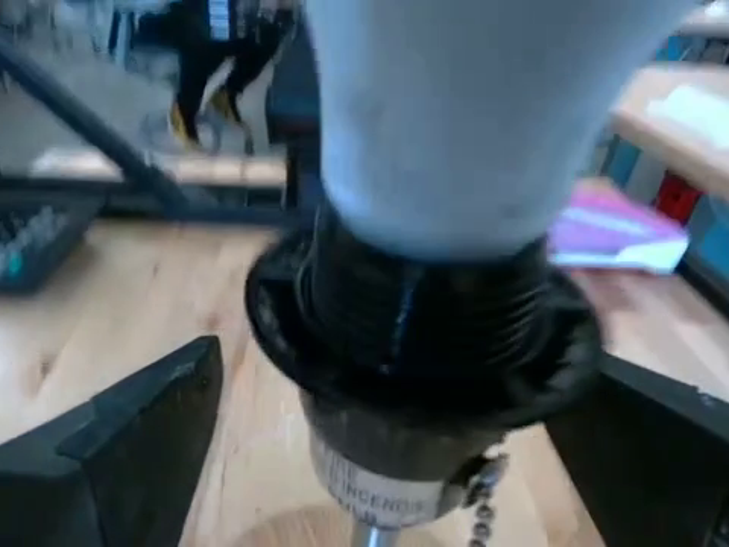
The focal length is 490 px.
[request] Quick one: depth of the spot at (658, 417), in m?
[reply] 0.072
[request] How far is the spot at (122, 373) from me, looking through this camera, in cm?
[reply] 32.4
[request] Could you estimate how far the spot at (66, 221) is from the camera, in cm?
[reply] 42.5
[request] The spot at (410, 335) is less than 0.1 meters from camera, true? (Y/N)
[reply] Y.
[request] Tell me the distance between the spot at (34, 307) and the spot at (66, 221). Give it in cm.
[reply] 9.5
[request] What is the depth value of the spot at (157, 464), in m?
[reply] 0.076
